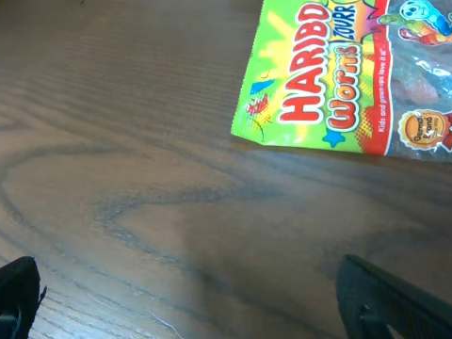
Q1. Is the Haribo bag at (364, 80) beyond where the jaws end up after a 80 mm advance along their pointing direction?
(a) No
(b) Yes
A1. (b)

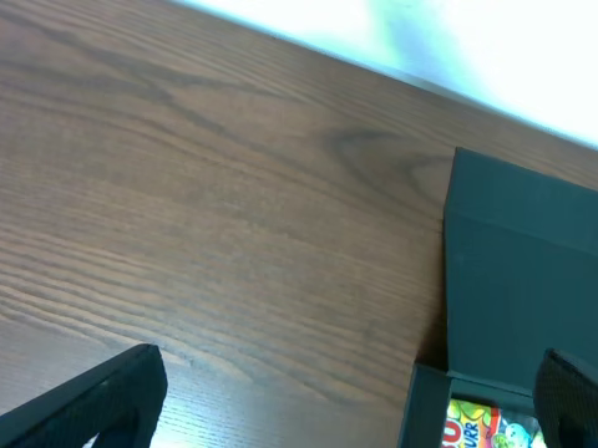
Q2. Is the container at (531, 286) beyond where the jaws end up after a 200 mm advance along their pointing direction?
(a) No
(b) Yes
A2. (b)

